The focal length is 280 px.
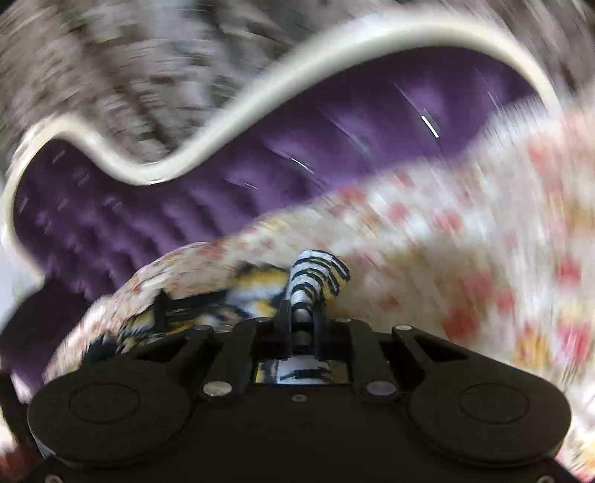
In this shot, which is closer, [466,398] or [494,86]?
[466,398]

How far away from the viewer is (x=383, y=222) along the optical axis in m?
0.274

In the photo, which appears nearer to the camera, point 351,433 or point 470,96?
point 351,433

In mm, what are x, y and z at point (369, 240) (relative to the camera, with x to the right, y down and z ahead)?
(64, -5, 263)

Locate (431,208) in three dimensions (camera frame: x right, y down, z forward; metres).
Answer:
(0.126, -0.036, 0.250)

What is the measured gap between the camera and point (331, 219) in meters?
0.331

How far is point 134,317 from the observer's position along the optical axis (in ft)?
1.229

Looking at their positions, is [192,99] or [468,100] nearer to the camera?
[468,100]

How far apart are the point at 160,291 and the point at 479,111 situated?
0.504m

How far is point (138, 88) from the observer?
17.96 inches

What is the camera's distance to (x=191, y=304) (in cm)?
32.3

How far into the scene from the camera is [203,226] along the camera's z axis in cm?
50.9

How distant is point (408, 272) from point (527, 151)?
218 mm

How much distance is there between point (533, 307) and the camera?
0.123 metres

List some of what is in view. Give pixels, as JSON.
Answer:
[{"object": "sweater", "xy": [316, 271]}]

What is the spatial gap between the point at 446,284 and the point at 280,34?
341 millimetres

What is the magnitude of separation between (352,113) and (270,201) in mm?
182

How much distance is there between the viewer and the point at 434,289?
18.0cm
